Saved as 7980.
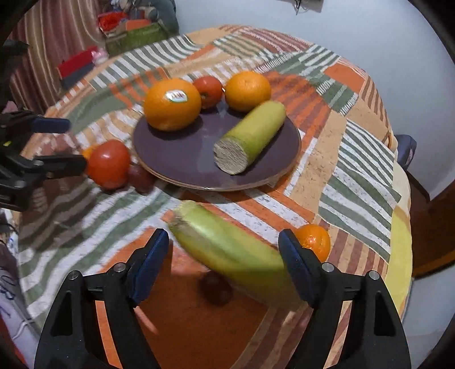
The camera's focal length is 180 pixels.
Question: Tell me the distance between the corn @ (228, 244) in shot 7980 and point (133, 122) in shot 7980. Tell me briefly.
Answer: About 20.0 cm apart.

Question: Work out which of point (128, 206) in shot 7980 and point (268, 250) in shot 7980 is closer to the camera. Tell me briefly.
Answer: Point (268, 250) in shot 7980 is closer to the camera.

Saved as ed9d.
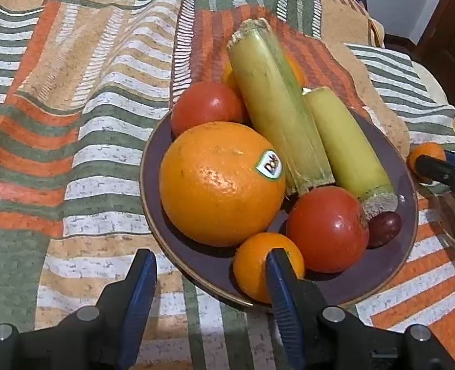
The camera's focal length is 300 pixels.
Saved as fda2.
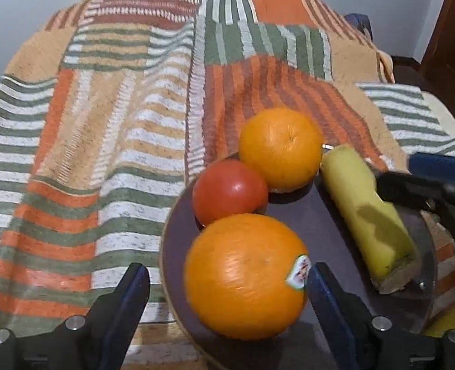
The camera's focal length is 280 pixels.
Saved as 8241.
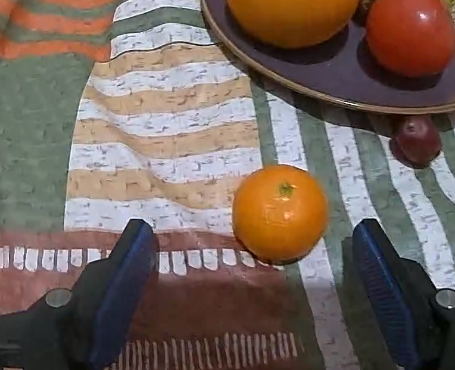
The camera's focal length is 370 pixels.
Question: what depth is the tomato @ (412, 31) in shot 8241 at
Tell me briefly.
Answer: It's roughly 13.1 cm from the lens.

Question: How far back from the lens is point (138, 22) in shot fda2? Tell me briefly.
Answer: 35.8 cm or so.

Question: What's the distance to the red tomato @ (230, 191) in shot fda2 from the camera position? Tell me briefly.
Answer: About 16.6 cm.

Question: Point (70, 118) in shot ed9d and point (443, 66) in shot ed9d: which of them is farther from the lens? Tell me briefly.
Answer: Point (443, 66) in shot ed9d, I'd say.

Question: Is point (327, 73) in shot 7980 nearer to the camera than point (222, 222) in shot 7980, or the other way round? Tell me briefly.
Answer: Point (222, 222) in shot 7980 is in front.

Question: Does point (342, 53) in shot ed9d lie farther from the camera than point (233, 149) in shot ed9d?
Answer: Yes

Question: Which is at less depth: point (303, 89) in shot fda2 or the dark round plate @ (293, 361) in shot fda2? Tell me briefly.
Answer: Going with the dark round plate @ (293, 361) in shot fda2.

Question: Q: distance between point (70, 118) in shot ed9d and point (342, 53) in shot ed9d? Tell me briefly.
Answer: Roughly 30.6 cm.

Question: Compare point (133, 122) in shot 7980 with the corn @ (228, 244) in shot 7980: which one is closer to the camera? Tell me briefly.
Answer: The corn @ (228, 244) in shot 7980 is closest.

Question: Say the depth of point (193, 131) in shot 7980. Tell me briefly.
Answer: It's roughly 19.8 cm from the lens.

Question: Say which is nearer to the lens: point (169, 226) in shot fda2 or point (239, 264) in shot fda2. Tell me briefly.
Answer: Point (239, 264) in shot fda2.

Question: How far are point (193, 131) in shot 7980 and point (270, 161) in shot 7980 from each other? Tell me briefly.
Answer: Just about 9.6 cm.

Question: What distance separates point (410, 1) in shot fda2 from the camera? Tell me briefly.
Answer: Estimated at 124.5 cm.

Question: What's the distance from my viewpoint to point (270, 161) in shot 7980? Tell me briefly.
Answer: It's roughly 16.4 cm from the lens.

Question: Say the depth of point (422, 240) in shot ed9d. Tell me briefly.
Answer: I'd say 18.9 cm.

